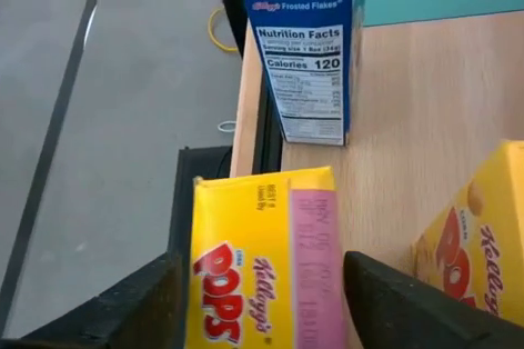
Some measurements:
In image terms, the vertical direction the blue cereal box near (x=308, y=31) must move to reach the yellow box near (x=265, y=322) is down.
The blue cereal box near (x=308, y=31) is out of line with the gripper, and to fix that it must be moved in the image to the left.
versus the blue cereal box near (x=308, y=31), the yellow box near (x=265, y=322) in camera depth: closer
